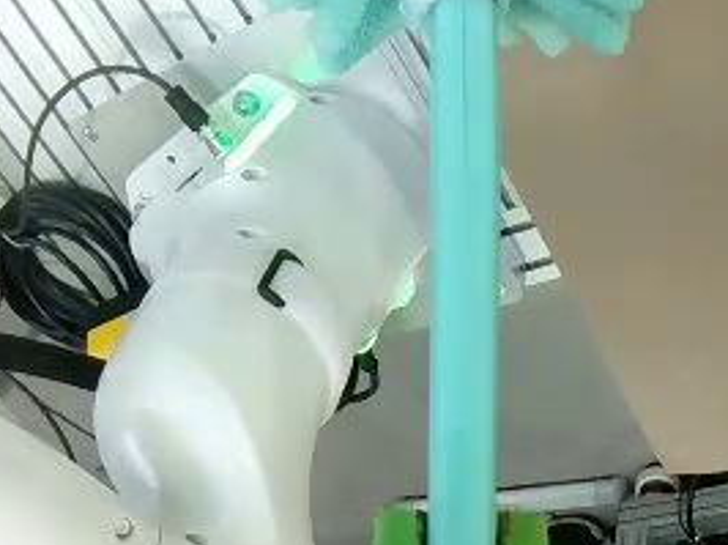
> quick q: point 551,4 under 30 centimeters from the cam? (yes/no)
Yes.
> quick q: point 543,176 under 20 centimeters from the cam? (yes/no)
No.
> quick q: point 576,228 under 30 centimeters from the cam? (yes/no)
No.
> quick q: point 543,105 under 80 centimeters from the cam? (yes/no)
Yes.
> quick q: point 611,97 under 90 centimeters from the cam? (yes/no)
Yes.
